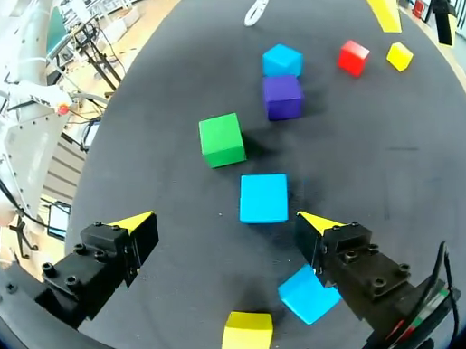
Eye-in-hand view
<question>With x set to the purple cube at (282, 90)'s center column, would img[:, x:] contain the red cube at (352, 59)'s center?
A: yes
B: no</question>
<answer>A</answer>
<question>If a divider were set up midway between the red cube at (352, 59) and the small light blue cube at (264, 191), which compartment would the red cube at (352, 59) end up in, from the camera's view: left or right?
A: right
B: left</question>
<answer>A</answer>
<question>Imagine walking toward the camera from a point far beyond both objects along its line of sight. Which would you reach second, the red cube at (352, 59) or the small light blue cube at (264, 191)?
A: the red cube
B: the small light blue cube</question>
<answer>B</answer>
